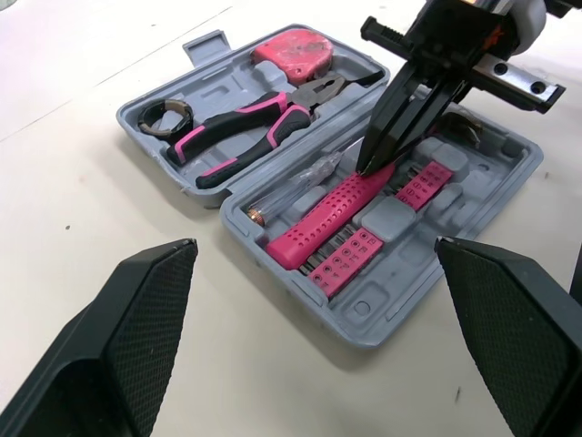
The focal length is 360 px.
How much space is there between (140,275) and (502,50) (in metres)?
0.205

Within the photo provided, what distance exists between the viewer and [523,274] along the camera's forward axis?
0.068 meters

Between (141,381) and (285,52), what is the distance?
0.307m

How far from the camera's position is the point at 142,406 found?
68 mm

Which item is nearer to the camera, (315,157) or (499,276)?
(499,276)

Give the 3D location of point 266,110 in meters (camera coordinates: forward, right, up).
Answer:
(0.274, -0.014, 0.082)

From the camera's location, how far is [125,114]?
27.6 cm

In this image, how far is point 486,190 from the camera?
232mm

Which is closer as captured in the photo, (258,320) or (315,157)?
(258,320)

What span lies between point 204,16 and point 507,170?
1.192 ft

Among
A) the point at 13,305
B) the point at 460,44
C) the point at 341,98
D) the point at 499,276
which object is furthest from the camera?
the point at 341,98

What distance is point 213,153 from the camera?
0.260m

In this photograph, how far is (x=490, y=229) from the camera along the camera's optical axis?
0.730 ft

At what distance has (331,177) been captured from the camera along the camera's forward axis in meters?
0.243

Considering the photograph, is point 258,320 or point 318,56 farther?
point 318,56

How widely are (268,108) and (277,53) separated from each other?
0.250ft

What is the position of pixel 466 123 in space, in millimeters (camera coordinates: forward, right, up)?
(258, 132, 69)

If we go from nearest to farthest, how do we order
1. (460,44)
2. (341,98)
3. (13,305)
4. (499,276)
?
1. (499,276)
2. (460,44)
3. (13,305)
4. (341,98)

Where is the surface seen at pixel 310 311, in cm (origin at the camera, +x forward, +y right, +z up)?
(18.0, 1.3, -4.7)

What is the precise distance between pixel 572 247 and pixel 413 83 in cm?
14.1

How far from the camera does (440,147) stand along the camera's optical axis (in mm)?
246

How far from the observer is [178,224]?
23.6cm

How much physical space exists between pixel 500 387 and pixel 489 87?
0.530 feet
